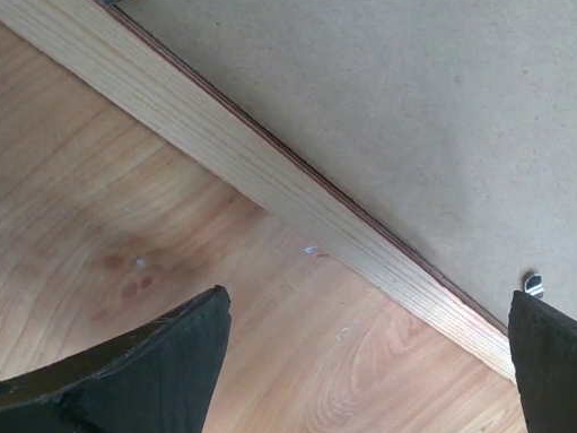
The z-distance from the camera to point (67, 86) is 128 mm.
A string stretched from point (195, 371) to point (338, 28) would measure 97 mm.
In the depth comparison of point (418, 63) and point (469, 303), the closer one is point (418, 63).
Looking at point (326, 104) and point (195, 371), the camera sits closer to point (195, 371).
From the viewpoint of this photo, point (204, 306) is 130 mm away.
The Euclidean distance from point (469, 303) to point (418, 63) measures 99 mm.
